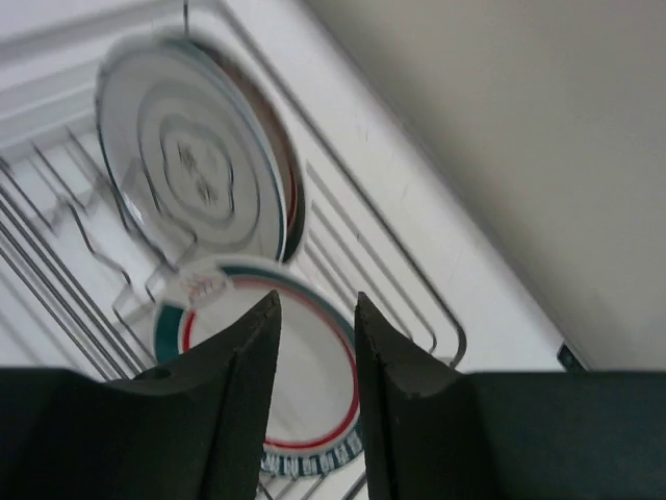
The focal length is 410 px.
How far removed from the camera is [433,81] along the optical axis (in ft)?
1.708

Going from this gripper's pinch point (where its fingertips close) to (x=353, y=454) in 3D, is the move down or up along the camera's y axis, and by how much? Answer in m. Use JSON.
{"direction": "down", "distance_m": 0.143}

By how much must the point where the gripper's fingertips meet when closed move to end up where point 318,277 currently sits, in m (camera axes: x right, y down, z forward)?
(-0.010, 0.008, 0.323)

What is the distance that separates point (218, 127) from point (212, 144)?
0.051 ft

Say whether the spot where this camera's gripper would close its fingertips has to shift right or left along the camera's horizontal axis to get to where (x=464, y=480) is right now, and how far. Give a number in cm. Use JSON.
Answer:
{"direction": "right", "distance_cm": 2.0}

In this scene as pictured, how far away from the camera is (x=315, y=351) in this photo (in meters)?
0.322

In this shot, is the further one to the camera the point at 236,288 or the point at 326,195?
the point at 326,195

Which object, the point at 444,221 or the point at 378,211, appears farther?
the point at 444,221

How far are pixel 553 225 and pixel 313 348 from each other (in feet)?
1.273

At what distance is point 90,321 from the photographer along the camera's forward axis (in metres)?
0.364

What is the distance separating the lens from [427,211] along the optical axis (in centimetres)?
57.0

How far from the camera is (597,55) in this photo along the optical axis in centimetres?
39.1

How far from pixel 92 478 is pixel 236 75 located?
26.2cm

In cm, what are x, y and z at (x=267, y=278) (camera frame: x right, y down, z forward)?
(-4.9, 1.7, 30.8)

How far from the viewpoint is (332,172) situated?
1.712 feet

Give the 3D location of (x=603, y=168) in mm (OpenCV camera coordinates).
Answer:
(301, -98, 449)

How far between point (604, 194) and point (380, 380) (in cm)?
50.0

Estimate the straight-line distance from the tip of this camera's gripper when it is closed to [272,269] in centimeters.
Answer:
15.8

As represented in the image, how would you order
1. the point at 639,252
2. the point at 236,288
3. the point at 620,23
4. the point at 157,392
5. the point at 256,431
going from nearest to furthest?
the point at 157,392 → the point at 256,431 → the point at 236,288 → the point at 620,23 → the point at 639,252

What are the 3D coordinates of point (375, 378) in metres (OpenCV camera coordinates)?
(0.009, 0.027, 0.090)

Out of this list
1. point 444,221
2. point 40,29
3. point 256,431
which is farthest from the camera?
point 444,221

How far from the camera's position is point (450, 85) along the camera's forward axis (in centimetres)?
50.9

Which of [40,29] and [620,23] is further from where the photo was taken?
[40,29]

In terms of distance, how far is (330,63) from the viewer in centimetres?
57.2

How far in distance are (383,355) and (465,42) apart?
48.1 centimetres

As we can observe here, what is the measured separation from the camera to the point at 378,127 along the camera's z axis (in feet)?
1.891

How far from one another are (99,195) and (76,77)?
0.133 meters
